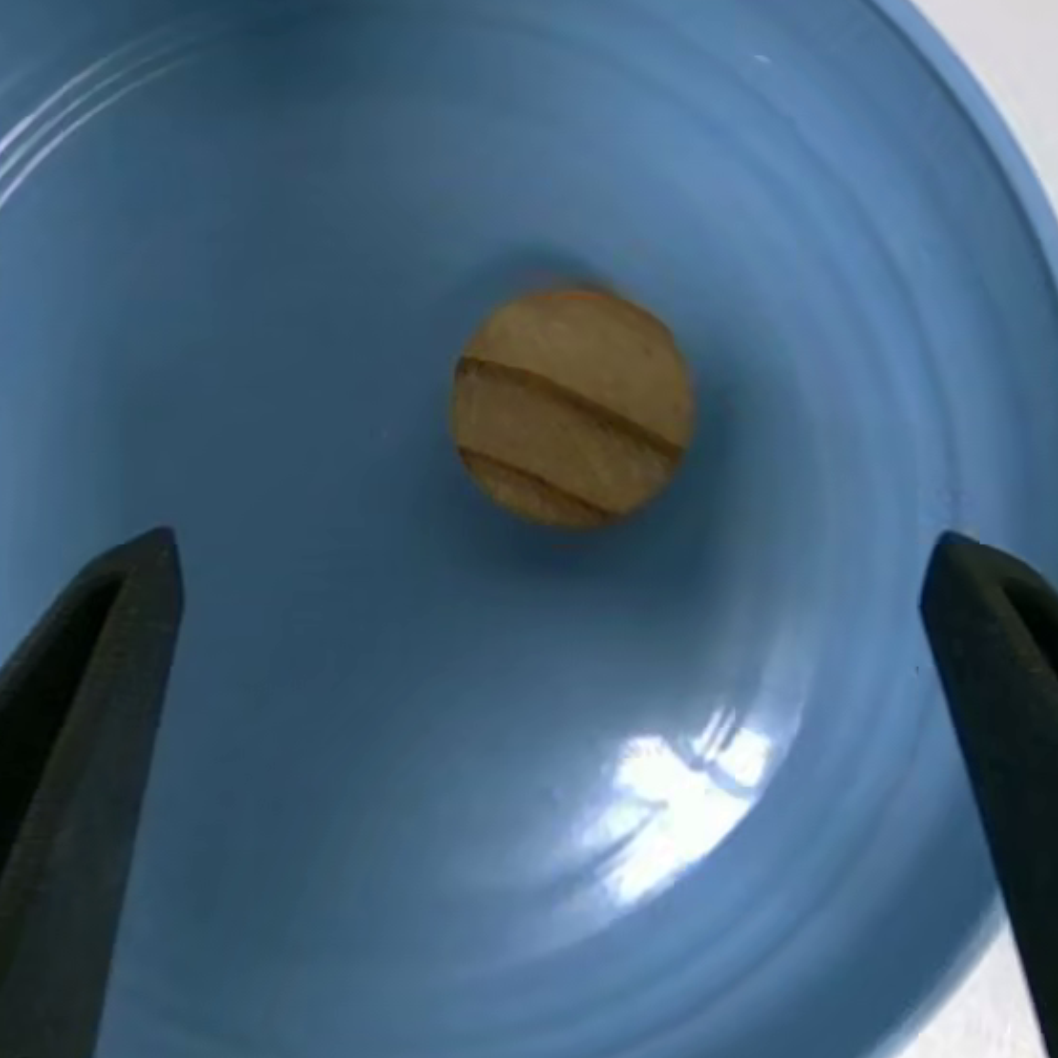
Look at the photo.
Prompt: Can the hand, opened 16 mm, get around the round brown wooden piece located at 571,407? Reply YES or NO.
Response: NO

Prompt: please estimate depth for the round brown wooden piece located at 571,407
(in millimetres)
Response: 163 mm from the camera.

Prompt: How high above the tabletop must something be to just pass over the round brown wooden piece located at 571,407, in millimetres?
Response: It reaches 27 mm.

